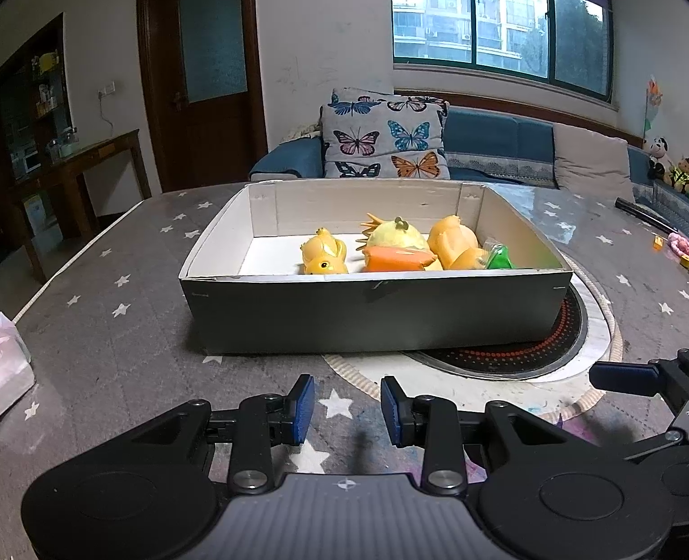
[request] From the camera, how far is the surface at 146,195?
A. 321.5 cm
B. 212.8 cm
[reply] B. 212.8 cm
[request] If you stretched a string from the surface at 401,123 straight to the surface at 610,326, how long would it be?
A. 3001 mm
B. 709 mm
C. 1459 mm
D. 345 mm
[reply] C. 1459 mm
